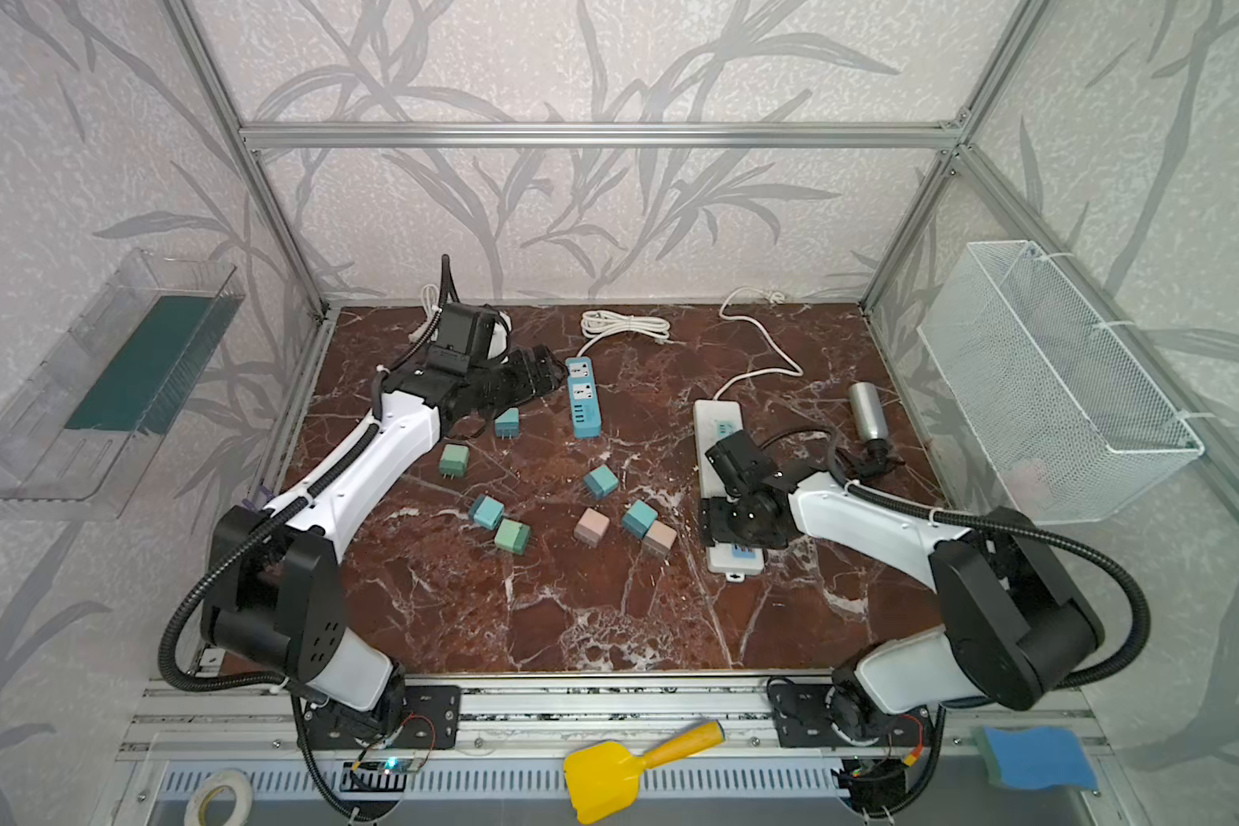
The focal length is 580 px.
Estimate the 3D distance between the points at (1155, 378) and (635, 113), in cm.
76.7
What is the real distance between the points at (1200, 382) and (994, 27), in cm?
56.9
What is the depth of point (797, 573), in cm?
88.6
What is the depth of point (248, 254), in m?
1.039
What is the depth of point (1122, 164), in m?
0.723
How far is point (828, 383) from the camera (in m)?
1.120
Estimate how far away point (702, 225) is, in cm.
115.1
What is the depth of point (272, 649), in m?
0.444
